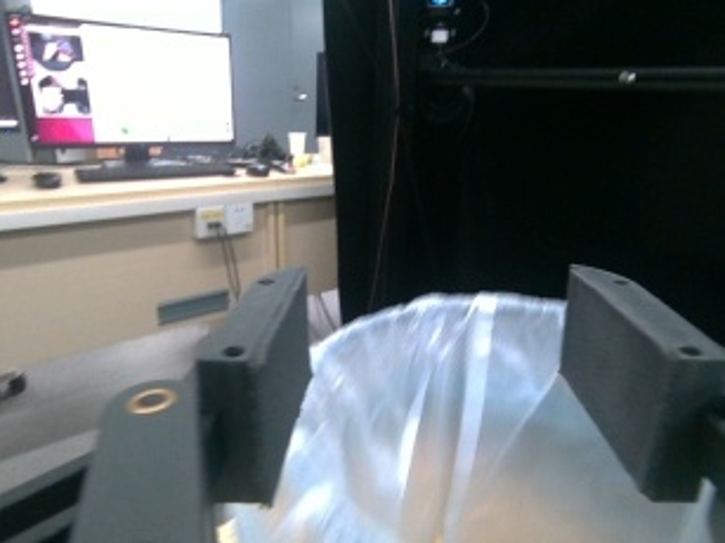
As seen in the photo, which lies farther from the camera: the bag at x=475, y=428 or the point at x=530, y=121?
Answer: The point at x=530, y=121
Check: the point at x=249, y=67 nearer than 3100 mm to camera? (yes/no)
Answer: No
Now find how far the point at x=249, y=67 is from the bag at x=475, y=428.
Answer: ~456.8 cm
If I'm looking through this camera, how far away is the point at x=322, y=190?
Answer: ~165.9 cm
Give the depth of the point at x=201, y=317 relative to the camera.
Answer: ~154.5 cm
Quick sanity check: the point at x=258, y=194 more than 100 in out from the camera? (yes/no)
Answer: No
